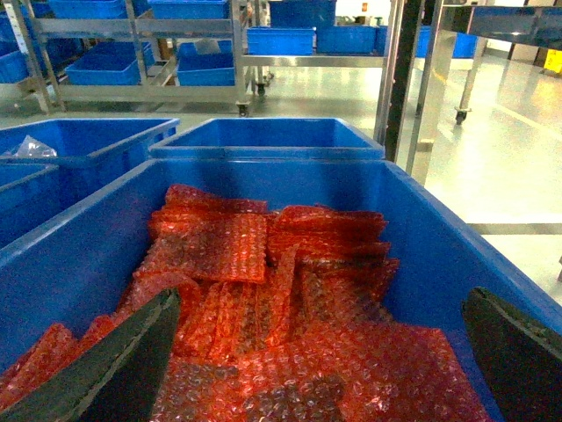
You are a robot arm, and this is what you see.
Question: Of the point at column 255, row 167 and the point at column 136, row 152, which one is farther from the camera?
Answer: point at column 136, row 152

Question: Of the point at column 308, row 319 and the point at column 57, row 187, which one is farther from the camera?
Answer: point at column 57, row 187

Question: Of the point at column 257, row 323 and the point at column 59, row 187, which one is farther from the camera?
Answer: point at column 59, row 187

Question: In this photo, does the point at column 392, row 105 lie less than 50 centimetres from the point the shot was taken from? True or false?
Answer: False

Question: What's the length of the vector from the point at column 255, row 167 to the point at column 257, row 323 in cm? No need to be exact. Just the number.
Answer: 26

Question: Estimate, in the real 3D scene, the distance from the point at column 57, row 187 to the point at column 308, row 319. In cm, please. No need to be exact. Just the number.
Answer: 41

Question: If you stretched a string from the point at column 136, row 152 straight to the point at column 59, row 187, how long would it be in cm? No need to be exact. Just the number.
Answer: 21

